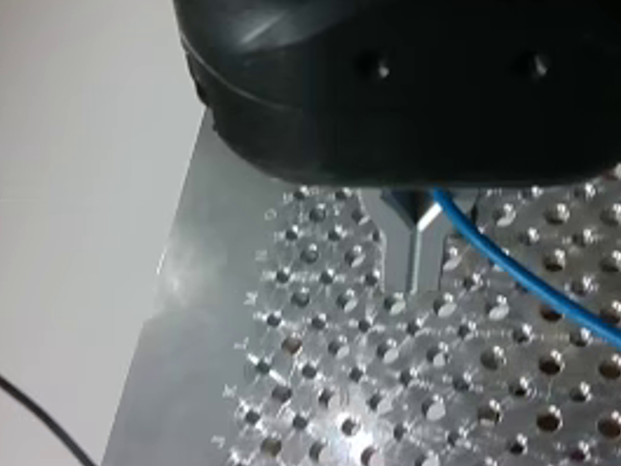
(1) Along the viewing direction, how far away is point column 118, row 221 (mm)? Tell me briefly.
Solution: The camera sees point column 118, row 221 at a depth of 1171 mm.
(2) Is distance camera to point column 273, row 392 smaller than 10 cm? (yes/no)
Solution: No.
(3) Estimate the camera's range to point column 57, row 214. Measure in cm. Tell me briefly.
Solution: Point column 57, row 214 appears at a camera distance of 122.3 cm.
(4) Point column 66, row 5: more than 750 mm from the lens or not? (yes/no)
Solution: Yes.
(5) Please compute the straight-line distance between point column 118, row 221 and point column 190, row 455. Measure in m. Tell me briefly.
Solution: The estimated distance from point column 190, row 455 to point column 118, row 221 is 0.935 m.
